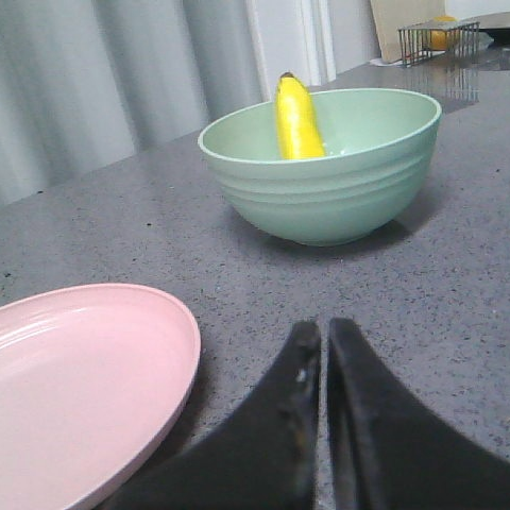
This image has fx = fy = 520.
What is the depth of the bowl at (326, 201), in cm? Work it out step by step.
Real size ~ 16.2 cm
Opposite edges: (221, 189), (434, 147)
Apparent size = sqrt((434 - 221)**2 + (189 - 147)**2) = 217 px
Distance = focal length * real size / apparent size = 520 * 16.2 / 217 = 38.8 cm
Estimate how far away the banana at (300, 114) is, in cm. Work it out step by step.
Real size ~ 3.6 cm
Opposite edges: (276, 121), (314, 111)
Apparent size = sqrt((314 - 276)**2 + (121 - 111)**2) = 39 px
Distance = focal length * real size / apparent size = 520 * 3.6 / 39 = 48.0 cm
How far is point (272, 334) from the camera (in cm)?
34.2
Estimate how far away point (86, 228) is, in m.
0.521
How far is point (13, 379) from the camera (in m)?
0.321
